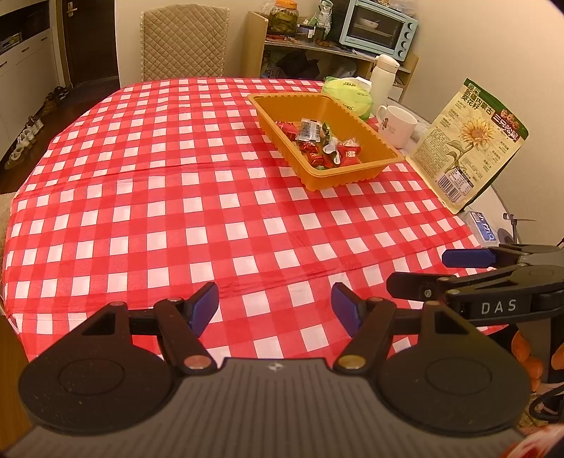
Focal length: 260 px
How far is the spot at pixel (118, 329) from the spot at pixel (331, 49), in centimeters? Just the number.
137.5

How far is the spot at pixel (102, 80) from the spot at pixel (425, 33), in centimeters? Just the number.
319.7

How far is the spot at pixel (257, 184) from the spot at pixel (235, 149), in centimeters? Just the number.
10.3

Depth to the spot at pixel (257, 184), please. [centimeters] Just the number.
42.3

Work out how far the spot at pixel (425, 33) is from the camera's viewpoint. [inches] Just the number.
39.2

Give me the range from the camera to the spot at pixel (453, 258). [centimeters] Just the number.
21.9

